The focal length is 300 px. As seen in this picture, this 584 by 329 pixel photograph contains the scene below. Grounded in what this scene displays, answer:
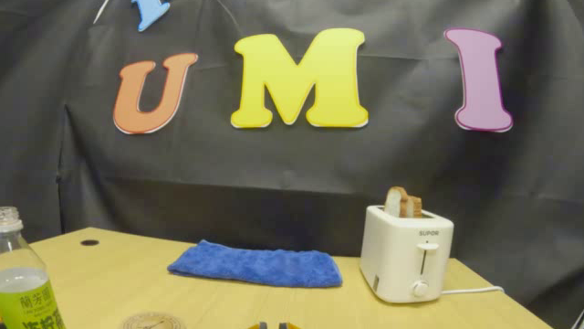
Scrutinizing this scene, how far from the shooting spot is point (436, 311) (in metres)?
0.387

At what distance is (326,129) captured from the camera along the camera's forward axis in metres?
0.719

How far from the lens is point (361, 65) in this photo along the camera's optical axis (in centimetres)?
69.9

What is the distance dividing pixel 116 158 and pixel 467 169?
1028 millimetres

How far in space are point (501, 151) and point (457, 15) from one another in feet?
1.423

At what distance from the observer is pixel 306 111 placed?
73.6 centimetres

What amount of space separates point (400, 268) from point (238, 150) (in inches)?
20.49

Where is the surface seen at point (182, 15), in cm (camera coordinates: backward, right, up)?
(-87.3, -37.9, 62.9)

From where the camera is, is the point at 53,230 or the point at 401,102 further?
the point at 53,230

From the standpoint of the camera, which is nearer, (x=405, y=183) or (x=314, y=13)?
(x=405, y=183)

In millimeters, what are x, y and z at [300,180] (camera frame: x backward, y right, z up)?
(-721, 22, -45)

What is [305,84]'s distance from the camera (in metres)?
0.739

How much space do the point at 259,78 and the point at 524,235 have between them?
0.852 m

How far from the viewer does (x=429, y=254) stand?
42.1 centimetres

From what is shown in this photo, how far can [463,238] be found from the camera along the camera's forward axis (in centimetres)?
63.2

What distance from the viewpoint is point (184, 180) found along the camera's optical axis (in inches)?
30.85

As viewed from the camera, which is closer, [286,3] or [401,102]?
[401,102]
